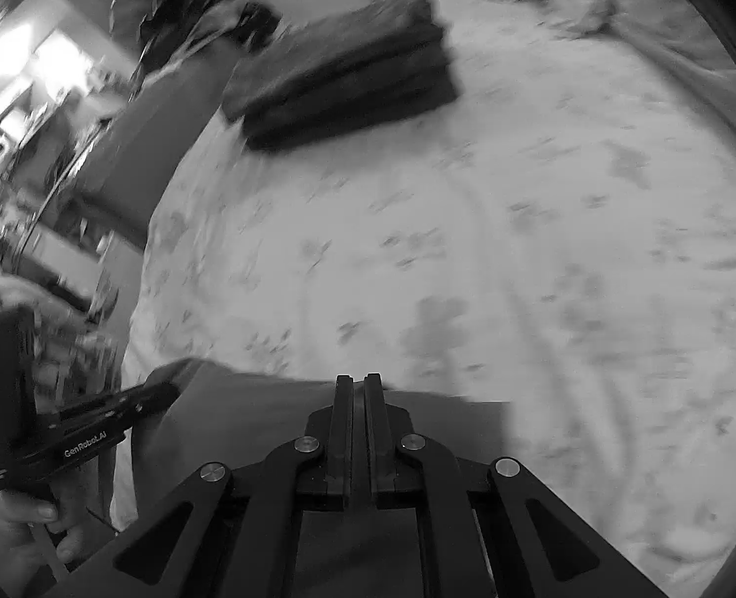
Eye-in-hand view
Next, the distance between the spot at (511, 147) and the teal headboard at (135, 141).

about 629mm

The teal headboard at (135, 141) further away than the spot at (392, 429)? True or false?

true

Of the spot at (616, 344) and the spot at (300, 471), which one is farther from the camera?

the spot at (616, 344)

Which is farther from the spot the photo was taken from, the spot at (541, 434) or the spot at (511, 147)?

the spot at (511, 147)

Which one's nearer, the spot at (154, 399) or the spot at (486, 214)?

the spot at (154, 399)

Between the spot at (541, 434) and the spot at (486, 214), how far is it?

about 176mm

